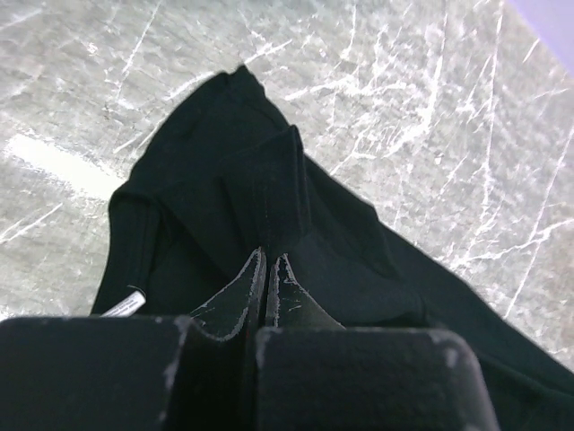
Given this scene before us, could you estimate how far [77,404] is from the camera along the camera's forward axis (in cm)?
2.9

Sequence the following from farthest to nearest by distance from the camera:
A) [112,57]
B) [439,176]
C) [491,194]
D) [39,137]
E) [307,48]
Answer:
[491,194] > [439,176] > [307,48] > [112,57] > [39,137]

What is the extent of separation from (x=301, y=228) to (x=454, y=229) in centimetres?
27.7

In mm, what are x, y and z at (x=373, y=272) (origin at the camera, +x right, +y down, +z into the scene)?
(81, 50, 323)

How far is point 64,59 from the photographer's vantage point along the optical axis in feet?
0.770

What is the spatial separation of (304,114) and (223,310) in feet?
0.868

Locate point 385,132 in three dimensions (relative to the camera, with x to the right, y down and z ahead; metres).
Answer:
(0.103, -0.088, 0.363)

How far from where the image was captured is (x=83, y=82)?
0.784 feet

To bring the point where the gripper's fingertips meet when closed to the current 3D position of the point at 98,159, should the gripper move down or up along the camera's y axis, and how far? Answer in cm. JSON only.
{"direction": "up", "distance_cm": 5.8}

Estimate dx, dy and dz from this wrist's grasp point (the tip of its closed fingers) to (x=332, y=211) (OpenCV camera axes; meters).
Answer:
(0.048, -0.023, 0.172)

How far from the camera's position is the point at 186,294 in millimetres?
234

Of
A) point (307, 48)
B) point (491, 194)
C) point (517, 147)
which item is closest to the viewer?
point (307, 48)

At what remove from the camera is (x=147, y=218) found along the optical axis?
0.240m

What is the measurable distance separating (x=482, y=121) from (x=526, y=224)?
0.152 metres

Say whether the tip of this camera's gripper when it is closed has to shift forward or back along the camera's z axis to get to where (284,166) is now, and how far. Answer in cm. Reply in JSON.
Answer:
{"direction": "forward", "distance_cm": 5.7}

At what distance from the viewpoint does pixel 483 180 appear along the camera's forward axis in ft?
1.421

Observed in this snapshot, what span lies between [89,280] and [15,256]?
4.4 cm

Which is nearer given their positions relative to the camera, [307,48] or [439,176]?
[307,48]

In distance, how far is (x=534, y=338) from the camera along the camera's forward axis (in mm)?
456

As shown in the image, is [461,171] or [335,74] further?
[461,171]

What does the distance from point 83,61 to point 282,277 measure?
228mm

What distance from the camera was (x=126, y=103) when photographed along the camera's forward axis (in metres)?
0.251

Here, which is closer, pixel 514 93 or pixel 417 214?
pixel 417 214

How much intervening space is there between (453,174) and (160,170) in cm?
32.6

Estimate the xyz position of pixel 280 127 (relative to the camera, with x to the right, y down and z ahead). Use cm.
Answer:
(-0.4, -7.5, 29.5)

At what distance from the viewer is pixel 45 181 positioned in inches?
8.84

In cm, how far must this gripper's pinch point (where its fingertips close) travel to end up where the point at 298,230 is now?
4.6
